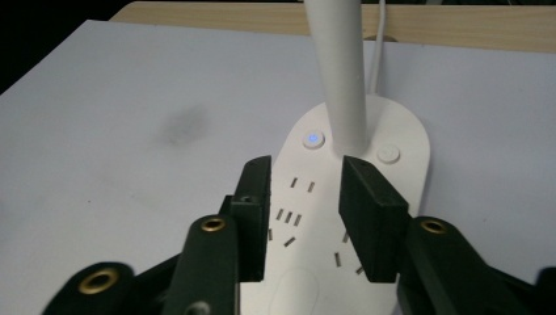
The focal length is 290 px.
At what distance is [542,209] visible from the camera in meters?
0.170

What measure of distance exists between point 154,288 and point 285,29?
0.345 metres

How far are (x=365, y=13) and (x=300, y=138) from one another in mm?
229

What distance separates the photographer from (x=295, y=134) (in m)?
0.216

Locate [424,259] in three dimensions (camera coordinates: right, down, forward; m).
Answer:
(0.031, 0.022, 0.060)

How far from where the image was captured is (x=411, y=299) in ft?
0.220

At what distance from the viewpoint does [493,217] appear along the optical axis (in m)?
0.175

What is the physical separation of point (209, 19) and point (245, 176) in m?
0.403

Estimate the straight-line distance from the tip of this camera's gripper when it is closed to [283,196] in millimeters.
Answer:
80

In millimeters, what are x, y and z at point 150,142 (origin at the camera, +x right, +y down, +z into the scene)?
(-136, -16, 303)

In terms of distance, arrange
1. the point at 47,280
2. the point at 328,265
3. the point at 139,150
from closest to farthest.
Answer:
the point at 328,265 → the point at 47,280 → the point at 139,150

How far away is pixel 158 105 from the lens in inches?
13.20

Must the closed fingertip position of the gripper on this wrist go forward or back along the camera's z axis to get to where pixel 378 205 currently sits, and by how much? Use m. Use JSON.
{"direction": "back", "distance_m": 0.040}

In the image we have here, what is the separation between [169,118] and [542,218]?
32.3 centimetres

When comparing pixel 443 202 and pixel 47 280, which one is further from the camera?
pixel 47 280

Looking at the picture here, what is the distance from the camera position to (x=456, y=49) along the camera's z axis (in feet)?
0.831

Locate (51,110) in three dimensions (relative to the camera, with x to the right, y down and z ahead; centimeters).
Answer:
(-32.2, -6.6, 40.4)

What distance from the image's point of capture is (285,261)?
0.543 ft

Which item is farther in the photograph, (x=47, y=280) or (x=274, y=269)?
(x=47, y=280)

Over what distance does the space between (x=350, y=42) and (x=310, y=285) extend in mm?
124

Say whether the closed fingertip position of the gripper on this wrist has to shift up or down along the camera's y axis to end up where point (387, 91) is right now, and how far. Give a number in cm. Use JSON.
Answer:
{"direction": "up", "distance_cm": 6.5}

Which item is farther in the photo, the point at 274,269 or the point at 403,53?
the point at 403,53

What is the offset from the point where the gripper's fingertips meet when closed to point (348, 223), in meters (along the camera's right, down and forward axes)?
(0.015, 0.016, -0.017)

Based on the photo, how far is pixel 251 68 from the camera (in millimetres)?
321

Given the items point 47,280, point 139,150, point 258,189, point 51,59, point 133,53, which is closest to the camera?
point 258,189

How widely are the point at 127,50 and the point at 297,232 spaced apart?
1.352 ft

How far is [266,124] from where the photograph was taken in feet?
0.882
